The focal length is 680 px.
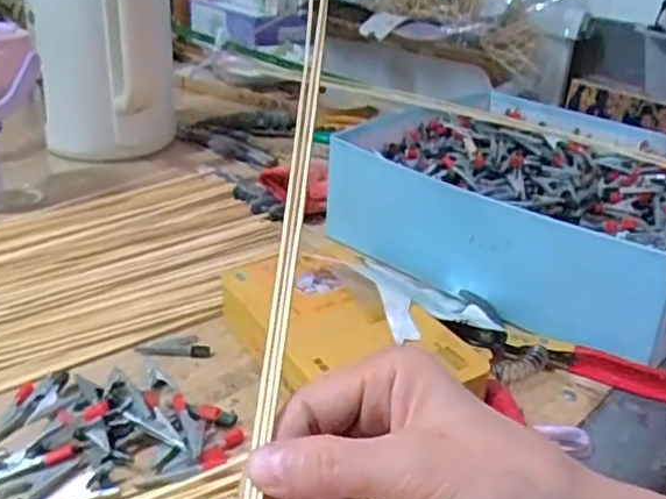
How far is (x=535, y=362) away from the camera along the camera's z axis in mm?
467

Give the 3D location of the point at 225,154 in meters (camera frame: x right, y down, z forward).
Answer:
(-0.124, -0.111, 0.791)

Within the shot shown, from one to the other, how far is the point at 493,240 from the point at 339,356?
0.512 feet

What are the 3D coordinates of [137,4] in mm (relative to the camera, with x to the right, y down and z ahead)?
(-189, -239, 661)

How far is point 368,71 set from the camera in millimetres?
963

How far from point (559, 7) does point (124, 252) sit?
74.0 centimetres

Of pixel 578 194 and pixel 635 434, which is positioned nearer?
pixel 635 434

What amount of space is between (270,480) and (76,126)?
2.038ft

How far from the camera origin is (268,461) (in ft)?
0.757

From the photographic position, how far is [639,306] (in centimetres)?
45.8

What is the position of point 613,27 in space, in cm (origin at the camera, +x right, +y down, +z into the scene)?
(42.5, -33.7, 99.7)

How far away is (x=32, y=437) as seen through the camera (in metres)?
0.395

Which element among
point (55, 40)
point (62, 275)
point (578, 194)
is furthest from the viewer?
point (55, 40)

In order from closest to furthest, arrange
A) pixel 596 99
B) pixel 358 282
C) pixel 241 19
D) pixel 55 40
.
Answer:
pixel 358 282 < pixel 55 40 < pixel 596 99 < pixel 241 19

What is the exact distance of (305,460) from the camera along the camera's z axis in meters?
0.224

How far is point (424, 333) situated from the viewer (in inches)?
17.23

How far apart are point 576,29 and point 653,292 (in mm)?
641

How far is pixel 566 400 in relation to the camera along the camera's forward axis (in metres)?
0.447

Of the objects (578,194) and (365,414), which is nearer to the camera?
(365,414)

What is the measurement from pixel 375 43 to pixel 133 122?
34.8 cm

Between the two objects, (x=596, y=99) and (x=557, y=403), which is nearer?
(x=557, y=403)

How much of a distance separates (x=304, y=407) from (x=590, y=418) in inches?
10.01

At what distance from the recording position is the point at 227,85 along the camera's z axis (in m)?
1.039
